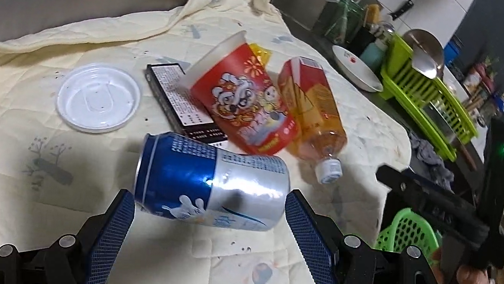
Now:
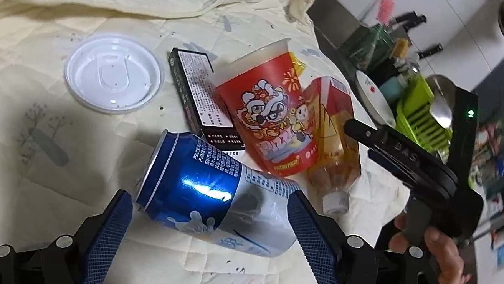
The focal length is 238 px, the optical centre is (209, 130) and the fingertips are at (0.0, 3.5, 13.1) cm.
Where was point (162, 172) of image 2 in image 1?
[148, 168]
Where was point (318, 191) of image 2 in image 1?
[310, 164]
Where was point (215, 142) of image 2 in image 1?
[198, 138]
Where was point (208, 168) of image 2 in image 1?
[187, 156]
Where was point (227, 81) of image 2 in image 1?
[196, 81]
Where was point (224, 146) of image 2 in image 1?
[207, 140]
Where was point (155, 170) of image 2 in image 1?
[143, 168]
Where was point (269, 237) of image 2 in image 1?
[259, 209]
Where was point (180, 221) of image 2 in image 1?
[173, 208]
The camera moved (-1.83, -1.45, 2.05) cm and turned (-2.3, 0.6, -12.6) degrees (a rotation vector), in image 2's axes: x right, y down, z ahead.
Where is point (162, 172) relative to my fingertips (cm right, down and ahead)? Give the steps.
Same point in image 1: (148, 168)
Lens distortion: small
Corrected for the turn = (148, 168) rotated by (2.3, -0.6, 12.6) degrees = (140, 144)
Shift in y = 144 - 172 = -28 px
Pixels from centre = 144 - 130 = 14 px
Depth = (focal length × move down - pixels from centre × move ahead) / shift = (238 × (-1.45) - 14 × 2.05) / (-28) = (-345.1 - 28.7) / (-28) = -373.8 / (-28) = 13.3 cm
Right of the camera = (x - centre x) × depth / focal length = (162 - 209) × 13.3 / 238 = -2.6 cm
Down from the camera = (y - centre y) × depth / focal length = (172 - 130) × 13.3 / 238 = 2.3 cm
From the fingertips = (right, down, depth) - fingertips = (-2.6, 2.3, 13.3) - (0.0, 3.5, 13.1) = (-2.6, -1.2, 0.2) cm
Between the fingers? maybe
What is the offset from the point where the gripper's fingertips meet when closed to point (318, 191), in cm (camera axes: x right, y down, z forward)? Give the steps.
Same point in image 1: (310, 164)
Lens distortion: too large to triangulate
Depth by eye ≈ 24.3 cm
Right of the camera ≈ 12.3 cm
Down from the camera ≈ 6.8 cm
From the fingertips = (right, down, depth) - fingertips = (12.3, 6.8, 24.3) - (0.0, 3.5, 13.1) = (12.3, 3.3, 11.2) cm
Between the fingers? no
